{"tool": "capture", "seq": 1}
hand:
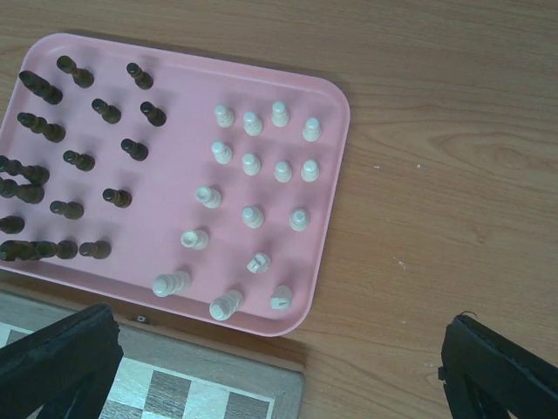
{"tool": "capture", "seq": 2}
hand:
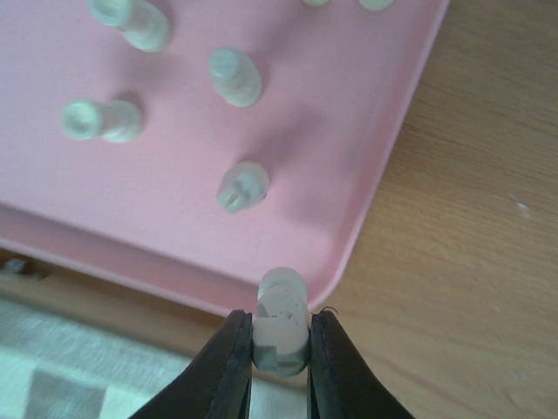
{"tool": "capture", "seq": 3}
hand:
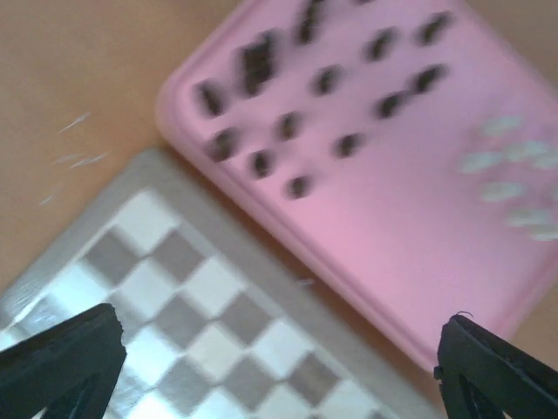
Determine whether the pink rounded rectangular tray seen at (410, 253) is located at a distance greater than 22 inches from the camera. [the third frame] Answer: no
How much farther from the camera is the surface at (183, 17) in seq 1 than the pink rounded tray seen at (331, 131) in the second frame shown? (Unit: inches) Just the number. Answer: 7.3
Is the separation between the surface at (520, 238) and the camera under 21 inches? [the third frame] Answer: yes
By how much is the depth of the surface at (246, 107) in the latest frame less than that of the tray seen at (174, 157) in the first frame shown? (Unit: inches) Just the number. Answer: 2.1
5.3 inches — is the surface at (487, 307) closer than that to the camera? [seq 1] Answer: no
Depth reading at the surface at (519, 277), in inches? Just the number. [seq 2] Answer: 5.9
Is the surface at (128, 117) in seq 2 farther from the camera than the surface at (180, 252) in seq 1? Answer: no
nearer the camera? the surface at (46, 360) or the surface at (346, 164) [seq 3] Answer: surface at (46, 360)
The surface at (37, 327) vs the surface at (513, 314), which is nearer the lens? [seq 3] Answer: surface at (37, 327)
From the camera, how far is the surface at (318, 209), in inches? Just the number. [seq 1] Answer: 11.4
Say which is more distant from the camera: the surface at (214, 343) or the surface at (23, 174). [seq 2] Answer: surface at (23, 174)
